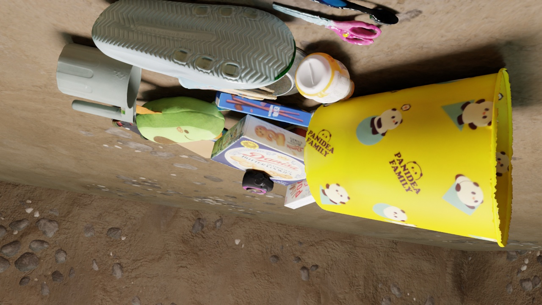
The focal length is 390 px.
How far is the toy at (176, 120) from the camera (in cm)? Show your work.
Edges: (112, 123), (223, 115)
Real size: about 21.6 cm
Size in the image = sqrt((223 - 112)^2 + (123 - 115)^2) = 111 px
Distance from the camera = focal length * real size / size in the image = 390 * 21.6 / 111 = 75.9 cm
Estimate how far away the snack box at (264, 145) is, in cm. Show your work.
Edges: (214, 142), (306, 174)
Real size: about 18.7 cm
Size in the image = sqrt((306 - 214)^2 + (174 - 142)^2) = 97 px
Distance from the camera = focal length * real size / size in the image = 390 * 18.7 / 97 = 75.2 cm
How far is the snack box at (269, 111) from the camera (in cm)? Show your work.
Edges: (215, 99), (310, 119)
Real size: about 16.9 cm
Size in the image = sqrt((310 - 215)^2 + (119 - 99)^2) = 97 px
Distance from the camera = focal length * real size / size in the image = 390 * 16.9 / 97 = 67.9 cm
